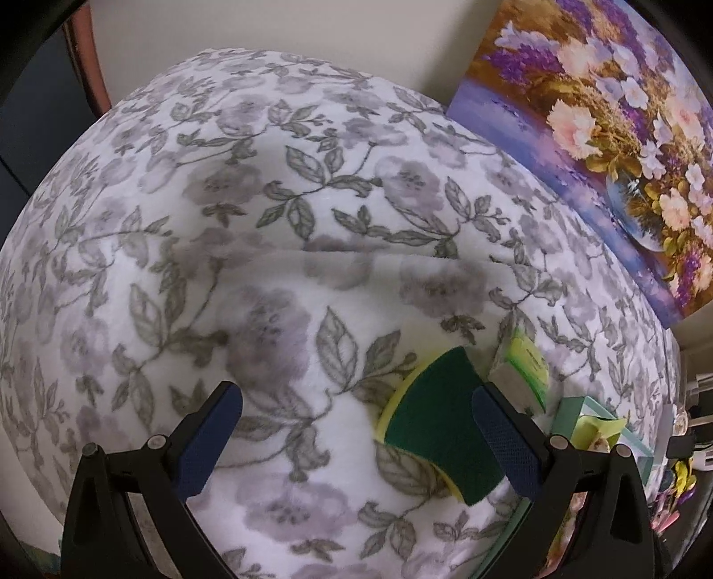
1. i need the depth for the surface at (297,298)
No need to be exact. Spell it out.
eighteen centimetres
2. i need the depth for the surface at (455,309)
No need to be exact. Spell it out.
twenty centimetres
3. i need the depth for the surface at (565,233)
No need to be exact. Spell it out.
twenty-six centimetres
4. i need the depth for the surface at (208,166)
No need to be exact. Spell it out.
twenty-one centimetres
